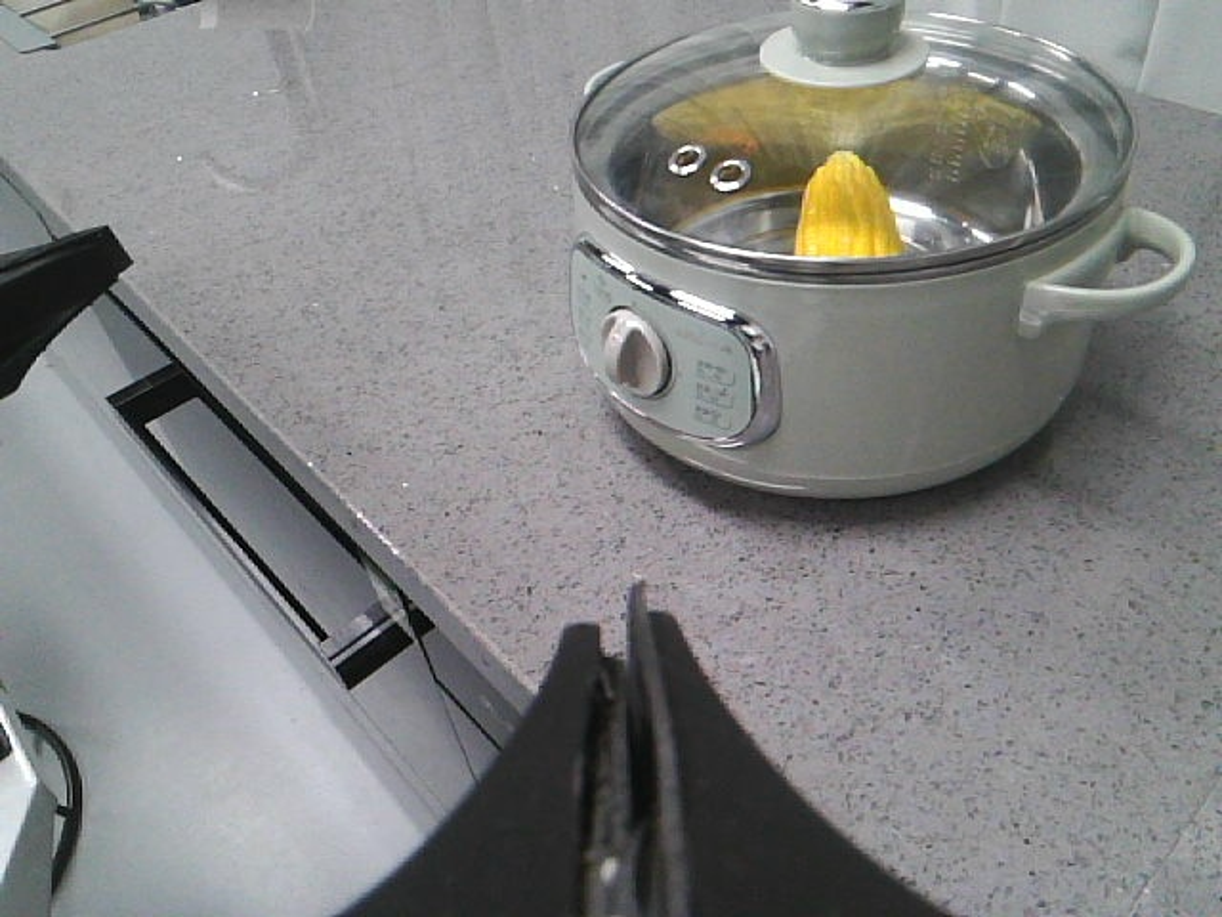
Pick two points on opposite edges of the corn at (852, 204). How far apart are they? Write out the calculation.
Real size ≈ 4.1 cm
Opposite edges: (802, 204), (888, 204)
Apparent size = 888 − 802 = 86 px
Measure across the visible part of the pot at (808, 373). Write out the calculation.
Real size ≈ 23.9 cm
Opposite edges: (573, 248), (1194, 248)
Apparent size = 1194 − 573 = 621 px
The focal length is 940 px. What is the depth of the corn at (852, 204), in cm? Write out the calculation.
Depth = focal length × real size / apparent size = 940 × 4.1 / 86 = 44.8 cm
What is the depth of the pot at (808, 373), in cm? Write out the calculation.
Depth = focal length × real size / apparent size = 940 × 23.9 / 621 = 36.2 cm
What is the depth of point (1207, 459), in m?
0.438
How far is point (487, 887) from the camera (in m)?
0.064
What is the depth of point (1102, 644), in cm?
37.3
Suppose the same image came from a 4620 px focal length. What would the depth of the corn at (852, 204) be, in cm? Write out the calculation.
Depth = focal length × real size / apparent size = 4620 × 4.1 / 86 = 220.3 cm
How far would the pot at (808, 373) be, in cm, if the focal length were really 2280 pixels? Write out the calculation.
Depth = focal length × real size / apparent size = 2280 × 23.9 / 621 = 87.7 cm
